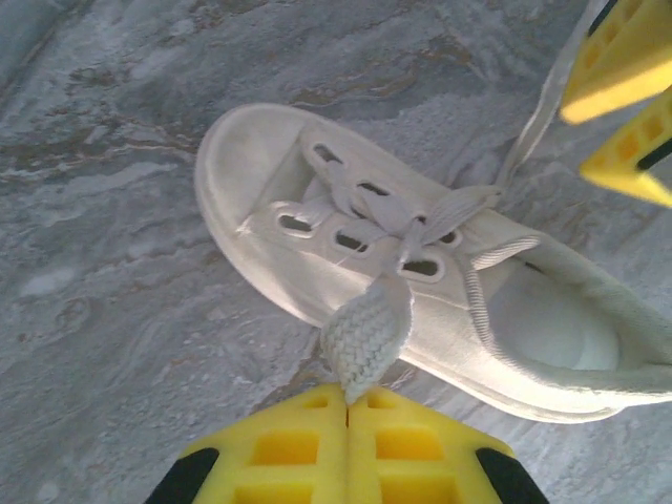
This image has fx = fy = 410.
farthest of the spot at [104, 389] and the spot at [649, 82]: The spot at [104, 389].
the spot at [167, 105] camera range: 26.8 cm.
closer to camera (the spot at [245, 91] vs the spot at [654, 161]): The spot at [654, 161].
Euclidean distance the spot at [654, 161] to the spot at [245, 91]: 22.7 cm.
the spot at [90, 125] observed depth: 26.5 cm.
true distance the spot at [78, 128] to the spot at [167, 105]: 5.9 cm.
